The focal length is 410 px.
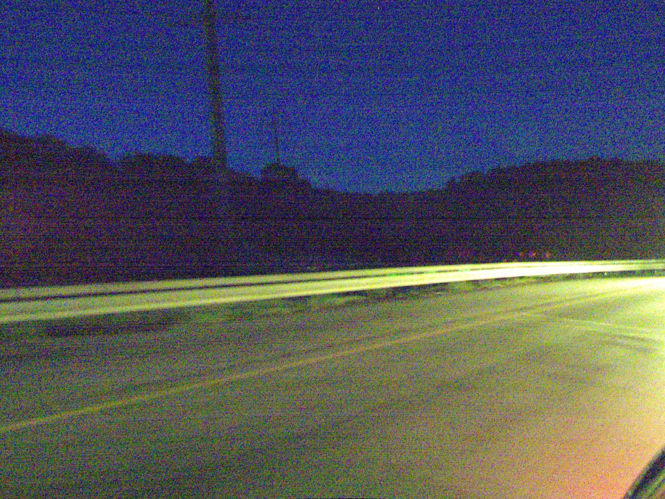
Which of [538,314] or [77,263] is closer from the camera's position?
[538,314]

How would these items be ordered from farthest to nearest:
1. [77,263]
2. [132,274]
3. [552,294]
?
[132,274] → [77,263] → [552,294]

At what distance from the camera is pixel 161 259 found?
47253mm

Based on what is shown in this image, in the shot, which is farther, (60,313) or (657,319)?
(657,319)

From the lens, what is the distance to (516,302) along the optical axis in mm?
11067

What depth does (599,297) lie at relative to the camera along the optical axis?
1198 cm

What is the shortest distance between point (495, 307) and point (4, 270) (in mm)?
42169

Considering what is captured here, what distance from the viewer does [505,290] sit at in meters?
14.1

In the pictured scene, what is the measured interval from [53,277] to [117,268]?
721 centimetres

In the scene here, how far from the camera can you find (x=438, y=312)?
31.3ft

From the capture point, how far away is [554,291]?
1363cm

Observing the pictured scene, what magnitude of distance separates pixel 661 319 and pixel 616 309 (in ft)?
4.41

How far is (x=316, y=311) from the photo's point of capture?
32.6 feet

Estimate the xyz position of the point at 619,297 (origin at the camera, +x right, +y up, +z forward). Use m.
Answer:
(8.66, -1.38, 12.26)

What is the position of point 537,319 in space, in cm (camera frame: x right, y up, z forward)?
(433, -142, 859)

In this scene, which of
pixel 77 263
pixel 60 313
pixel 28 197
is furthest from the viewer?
pixel 28 197

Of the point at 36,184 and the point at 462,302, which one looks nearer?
the point at 462,302

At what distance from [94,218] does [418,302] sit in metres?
84.2

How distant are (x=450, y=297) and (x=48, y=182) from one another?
8395 cm

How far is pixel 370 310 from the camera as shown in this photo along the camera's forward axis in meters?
9.95

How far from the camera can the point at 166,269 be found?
50.0 metres

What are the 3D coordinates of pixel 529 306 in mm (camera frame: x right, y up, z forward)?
(5006, -1396, 10365)

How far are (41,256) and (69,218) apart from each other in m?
49.0
